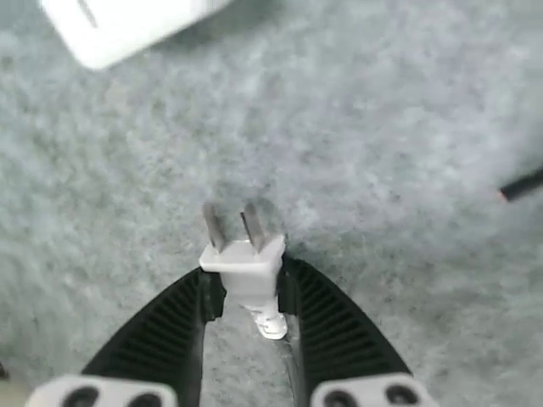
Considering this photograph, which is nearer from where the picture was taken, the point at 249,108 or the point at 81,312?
the point at 249,108

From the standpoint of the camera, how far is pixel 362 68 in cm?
7.9

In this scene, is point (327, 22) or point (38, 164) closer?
point (327, 22)

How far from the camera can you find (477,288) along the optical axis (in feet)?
0.33

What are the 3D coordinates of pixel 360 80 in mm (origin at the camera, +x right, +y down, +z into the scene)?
(17, -26, 80)

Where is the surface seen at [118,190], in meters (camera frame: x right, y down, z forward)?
(-0.046, -0.004, 0.109)

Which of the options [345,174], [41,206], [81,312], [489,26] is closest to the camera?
[489,26]

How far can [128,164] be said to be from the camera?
10.4cm

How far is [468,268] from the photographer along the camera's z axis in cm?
9.9

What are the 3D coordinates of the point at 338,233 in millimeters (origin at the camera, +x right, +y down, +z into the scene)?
(16, 8, 101)

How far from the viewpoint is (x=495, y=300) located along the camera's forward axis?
0.10m

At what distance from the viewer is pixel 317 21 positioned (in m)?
0.08

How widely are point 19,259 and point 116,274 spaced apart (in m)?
0.04

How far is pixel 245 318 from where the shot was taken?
12.7 centimetres

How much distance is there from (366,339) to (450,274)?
0.104 ft

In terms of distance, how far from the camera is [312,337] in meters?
0.09

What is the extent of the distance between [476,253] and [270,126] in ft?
0.20

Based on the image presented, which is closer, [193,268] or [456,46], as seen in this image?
[456,46]

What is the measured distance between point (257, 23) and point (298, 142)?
0.03 metres

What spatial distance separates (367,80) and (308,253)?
0.161 ft

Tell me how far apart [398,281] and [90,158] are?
0.09 meters

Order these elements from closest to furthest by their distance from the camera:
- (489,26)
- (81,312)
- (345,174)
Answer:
(489,26), (345,174), (81,312)

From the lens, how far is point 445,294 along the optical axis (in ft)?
0.34
